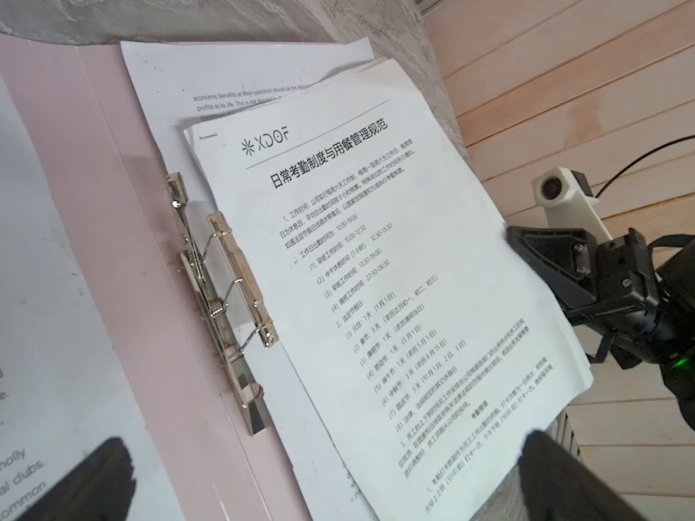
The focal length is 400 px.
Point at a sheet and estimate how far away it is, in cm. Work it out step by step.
Pixel: (427, 338)
Edge pixels: (290, 97), (503, 475)
Size in pixels = √((503 − 290)² + (475 − 97)²) = 434 px
Physical size ≈ 31.4 cm
Depth = focal length × physical size ÷ size in pixels = 400 × 31.4 ÷ 434 = 28.9 cm
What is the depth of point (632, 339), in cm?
34.7
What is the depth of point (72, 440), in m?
0.147
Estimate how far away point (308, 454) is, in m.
0.227
